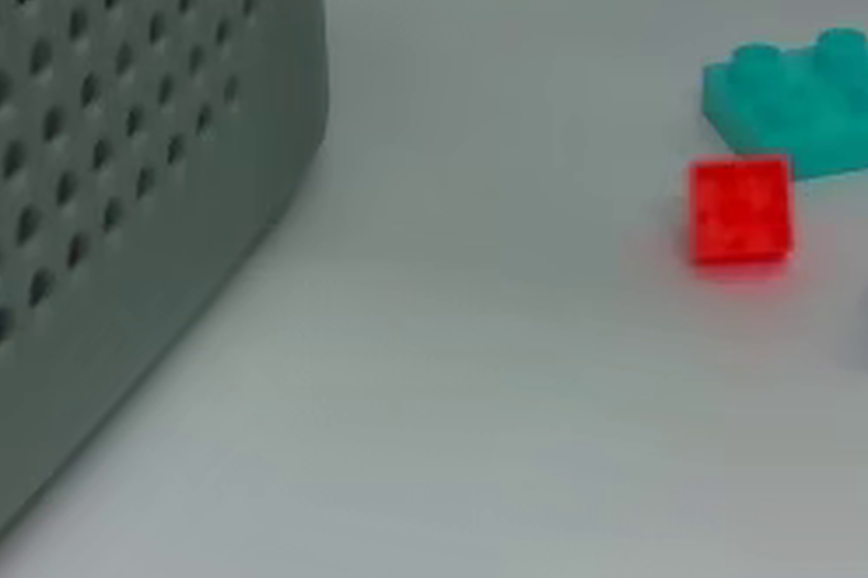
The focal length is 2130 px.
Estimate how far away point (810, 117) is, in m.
0.371
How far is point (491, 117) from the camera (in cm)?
40.4
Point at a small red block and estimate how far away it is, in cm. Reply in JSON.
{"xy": [740, 197], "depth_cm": 34.7}
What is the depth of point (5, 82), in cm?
27.8
